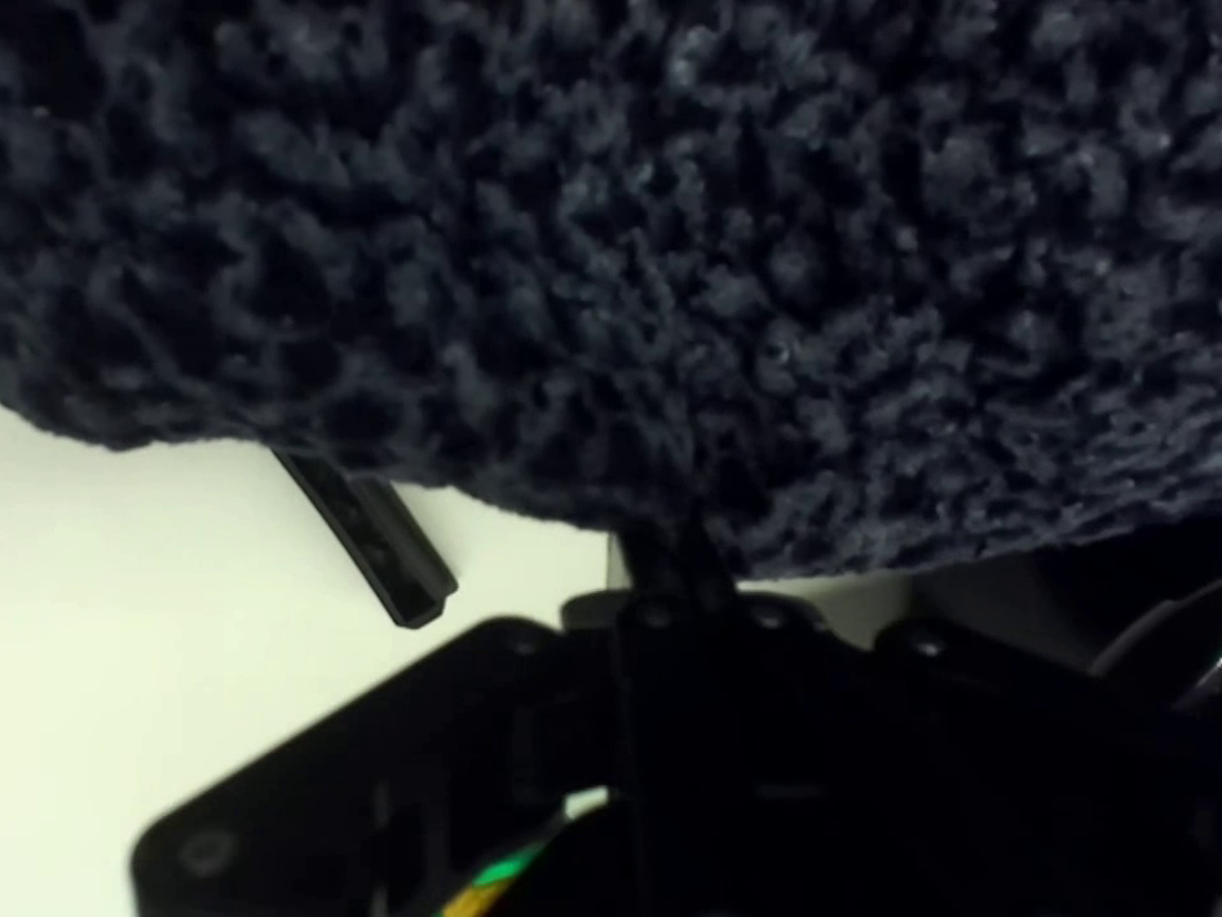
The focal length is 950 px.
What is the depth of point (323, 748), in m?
0.100
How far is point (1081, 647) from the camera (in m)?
0.207
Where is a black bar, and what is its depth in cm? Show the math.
Pixel: (369, 537)
Edges: (340, 544), (401, 500)
Apparent span = √((401 - 340)² + (544 - 500)²) = 75 px
Actual span ≈ 2.1 cm
Distance from the camera = focal length · actual span / apparent span = 950 · 2.1 / 75 = 26.6 cm
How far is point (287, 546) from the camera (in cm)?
26.4
